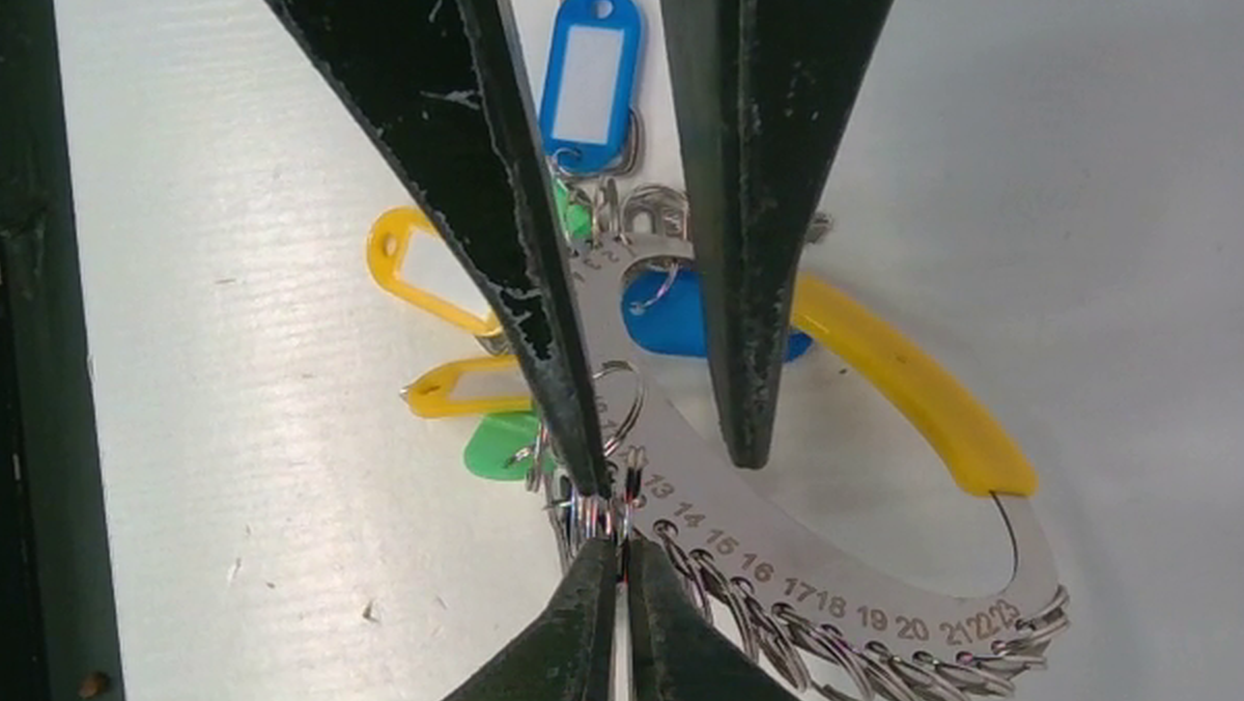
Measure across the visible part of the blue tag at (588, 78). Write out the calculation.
Real size ≈ 2.2 cm
Edges: (549, 73), (633, 85)
Size in pixels = √((633 − 549)² + (85 − 73)²) = 85 px
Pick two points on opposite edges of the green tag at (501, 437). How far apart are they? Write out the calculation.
Real size ≈ 1.8 cm
Edges: (490, 480), (508, 414)
Size in pixels = √((508 − 490)² + (480 − 414)²) = 68 px
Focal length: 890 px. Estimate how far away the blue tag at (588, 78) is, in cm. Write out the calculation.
Depth = focal length × real size / size in pixels = 890 × 2.2 / 85 = 23.0 cm
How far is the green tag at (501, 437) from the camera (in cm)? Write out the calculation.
Depth = focal length × real size / size in pixels = 890 × 1.8 / 68 = 23.6 cm
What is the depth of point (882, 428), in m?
0.225
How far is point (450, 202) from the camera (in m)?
0.092
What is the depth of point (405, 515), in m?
0.233
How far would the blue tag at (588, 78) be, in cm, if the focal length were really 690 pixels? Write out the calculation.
Depth = focal length × real size / size in pixels = 690 × 2.2 / 85 = 17.9 cm
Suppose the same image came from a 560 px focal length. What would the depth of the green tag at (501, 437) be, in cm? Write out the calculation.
Depth = focal length × real size / size in pixels = 560 × 1.8 / 68 = 14.8 cm
